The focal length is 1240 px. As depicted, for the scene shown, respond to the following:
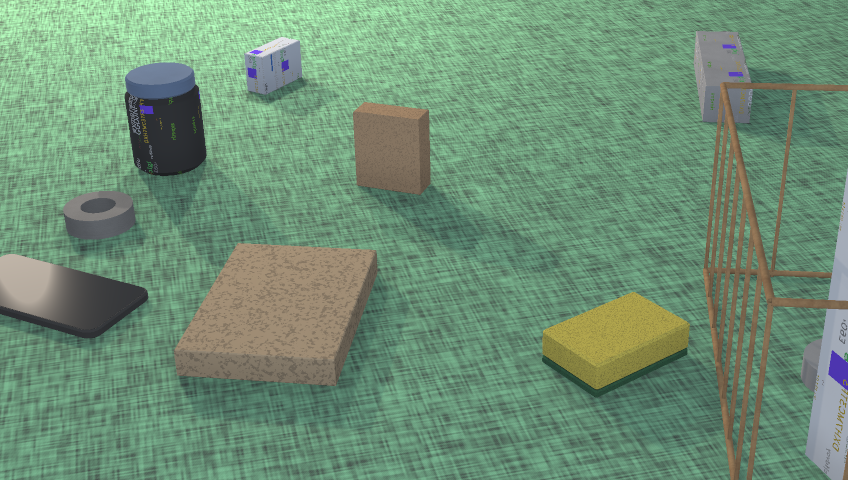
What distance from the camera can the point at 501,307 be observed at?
0.999 metres

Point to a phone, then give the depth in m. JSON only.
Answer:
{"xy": [64, 296], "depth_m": 1.015}

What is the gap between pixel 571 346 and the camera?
0.893 m

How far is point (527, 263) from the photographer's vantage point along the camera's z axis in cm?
106.3

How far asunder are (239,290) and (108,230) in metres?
0.199

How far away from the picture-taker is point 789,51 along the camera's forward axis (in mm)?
1520

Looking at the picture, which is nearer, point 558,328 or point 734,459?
point 734,459

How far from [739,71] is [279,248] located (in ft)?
1.917

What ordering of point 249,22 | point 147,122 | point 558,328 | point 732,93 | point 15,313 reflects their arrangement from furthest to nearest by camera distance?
1. point 249,22
2. point 732,93
3. point 147,122
4. point 15,313
5. point 558,328

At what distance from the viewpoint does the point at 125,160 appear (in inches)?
50.24

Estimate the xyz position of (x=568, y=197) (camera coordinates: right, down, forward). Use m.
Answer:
(0.137, -0.040, 1.175)

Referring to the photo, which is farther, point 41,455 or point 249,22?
point 249,22

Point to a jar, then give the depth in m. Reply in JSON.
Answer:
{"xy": [165, 118], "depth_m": 1.206}

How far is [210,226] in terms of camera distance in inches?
44.84

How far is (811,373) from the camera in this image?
882mm

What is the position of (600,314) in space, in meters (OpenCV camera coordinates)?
(0.133, 0.056, 0.931)

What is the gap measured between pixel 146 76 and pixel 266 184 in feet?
0.519

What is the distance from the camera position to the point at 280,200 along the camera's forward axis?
1184 mm

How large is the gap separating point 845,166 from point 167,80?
0.670 m
